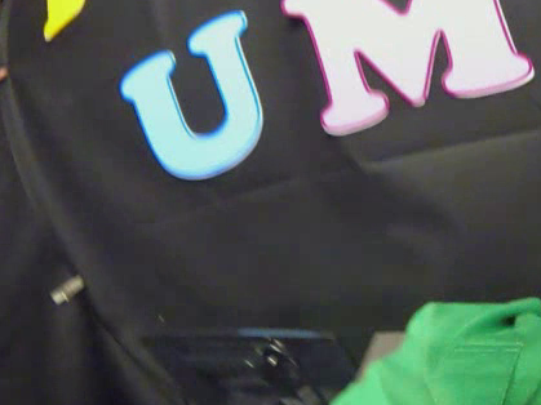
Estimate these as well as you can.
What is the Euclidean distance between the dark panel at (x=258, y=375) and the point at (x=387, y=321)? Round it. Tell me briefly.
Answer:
44 centimeters or so.
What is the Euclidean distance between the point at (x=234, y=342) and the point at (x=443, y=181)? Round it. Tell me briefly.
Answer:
45 centimeters or so.
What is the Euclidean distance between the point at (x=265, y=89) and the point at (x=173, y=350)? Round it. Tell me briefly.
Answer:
51 centimeters or so.
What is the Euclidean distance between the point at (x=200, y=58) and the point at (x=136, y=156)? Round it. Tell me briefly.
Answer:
30 centimeters or so.
